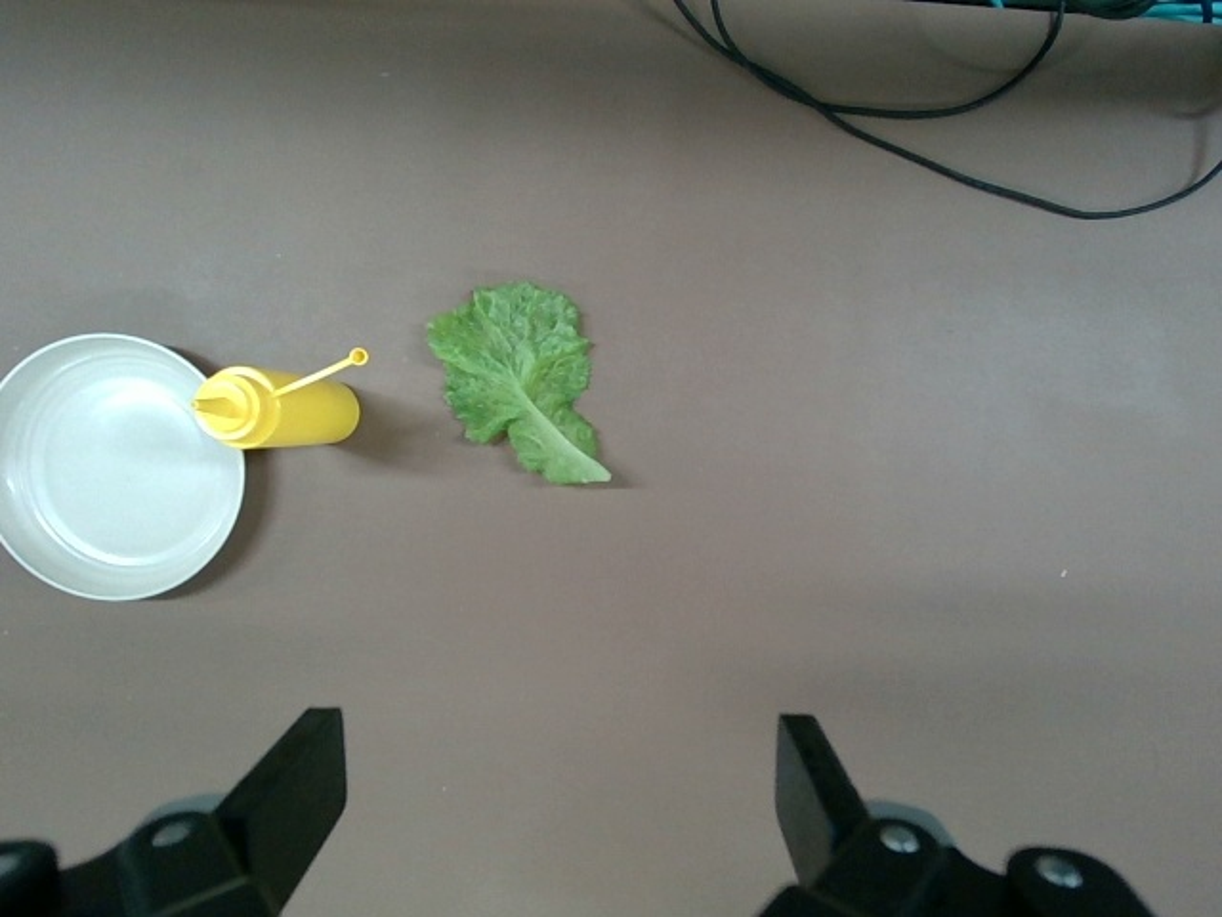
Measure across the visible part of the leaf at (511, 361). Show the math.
Real size ≈ 13.7 cm
Edges: (500, 287), (528, 468)
Apparent size = √((528 - 500)² + (468 - 287)²) = 183 px
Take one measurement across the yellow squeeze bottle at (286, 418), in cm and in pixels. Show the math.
Real size ≈ 4.6 cm
Edges: (279, 371), (290, 445)
Apparent size = √((290 - 279)² + (445 - 371)²) = 75 px
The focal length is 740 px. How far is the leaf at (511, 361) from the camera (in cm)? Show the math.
Distance = focal length × real size / apparent size = 740 × 13.7 / 183 = 55.4 cm
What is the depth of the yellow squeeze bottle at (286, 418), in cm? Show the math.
Distance = focal length × real size / apparent size = 740 × 4.6 / 75 = 45.4 cm
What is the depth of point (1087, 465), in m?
0.56
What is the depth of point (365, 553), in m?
0.57
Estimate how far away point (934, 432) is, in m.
0.56
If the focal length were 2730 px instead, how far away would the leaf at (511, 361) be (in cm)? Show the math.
Distance = focal length × real size / apparent size = 2730 × 13.7 / 183 = 204.4 cm
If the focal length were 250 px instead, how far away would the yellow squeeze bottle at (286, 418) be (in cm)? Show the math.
Distance = focal length × real size / apparent size = 250 × 4.6 / 75 = 15.3 cm
